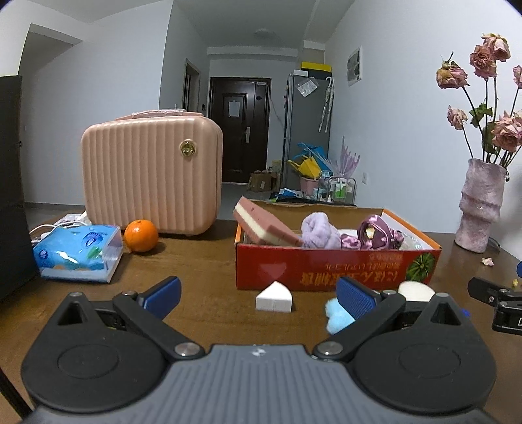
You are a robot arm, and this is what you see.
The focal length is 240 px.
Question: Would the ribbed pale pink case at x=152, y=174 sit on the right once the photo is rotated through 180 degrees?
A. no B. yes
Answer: B. yes

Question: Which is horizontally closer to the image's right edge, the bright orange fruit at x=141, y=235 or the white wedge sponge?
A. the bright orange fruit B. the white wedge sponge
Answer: B. the white wedge sponge

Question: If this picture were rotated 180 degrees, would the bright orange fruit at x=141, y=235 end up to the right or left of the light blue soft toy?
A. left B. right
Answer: B. right

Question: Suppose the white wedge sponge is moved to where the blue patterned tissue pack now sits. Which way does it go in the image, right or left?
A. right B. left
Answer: B. left

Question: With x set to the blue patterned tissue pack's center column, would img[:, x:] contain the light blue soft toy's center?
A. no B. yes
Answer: B. yes

